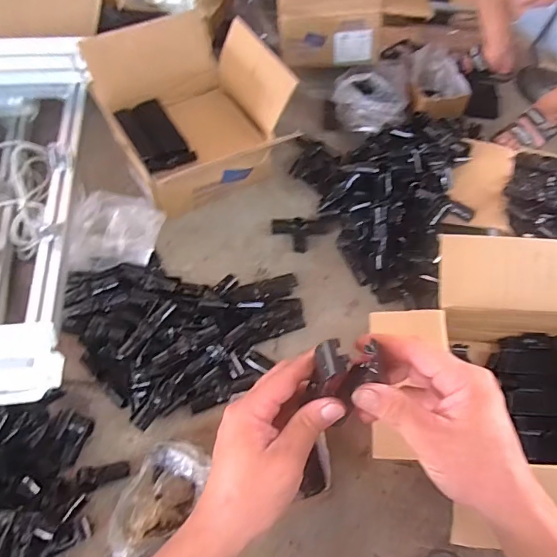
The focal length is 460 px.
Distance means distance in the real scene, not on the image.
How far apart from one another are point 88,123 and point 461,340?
3.257 feet

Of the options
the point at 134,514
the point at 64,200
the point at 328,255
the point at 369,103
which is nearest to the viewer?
the point at 134,514

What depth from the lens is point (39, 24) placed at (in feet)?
4.479

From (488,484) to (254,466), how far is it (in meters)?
0.157

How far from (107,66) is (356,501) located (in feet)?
3.554

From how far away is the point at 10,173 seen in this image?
111.8cm

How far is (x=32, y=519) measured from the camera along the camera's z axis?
28.70 inches

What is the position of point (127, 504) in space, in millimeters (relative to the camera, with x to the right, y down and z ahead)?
(-251, 381, 769)

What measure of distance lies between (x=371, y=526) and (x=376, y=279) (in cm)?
48.3

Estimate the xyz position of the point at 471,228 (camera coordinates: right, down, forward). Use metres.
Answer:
(0.407, -0.102, 0.940)

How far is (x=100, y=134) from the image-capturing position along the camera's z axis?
1.168m

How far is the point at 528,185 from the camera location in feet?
3.196

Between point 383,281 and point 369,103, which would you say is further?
point 369,103

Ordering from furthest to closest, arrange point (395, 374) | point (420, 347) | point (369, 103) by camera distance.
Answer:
point (369, 103)
point (395, 374)
point (420, 347)

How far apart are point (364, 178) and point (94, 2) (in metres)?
0.897

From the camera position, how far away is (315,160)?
1140 millimetres

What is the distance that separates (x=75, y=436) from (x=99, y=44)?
85.8 cm

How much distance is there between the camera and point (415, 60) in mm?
1321

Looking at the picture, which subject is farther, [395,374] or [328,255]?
[328,255]

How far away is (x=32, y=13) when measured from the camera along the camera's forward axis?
4.414ft

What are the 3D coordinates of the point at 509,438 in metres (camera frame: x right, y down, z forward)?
(0.157, 0.109, 0.296)

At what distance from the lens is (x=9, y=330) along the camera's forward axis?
825 millimetres

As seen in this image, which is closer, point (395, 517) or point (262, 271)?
point (395, 517)
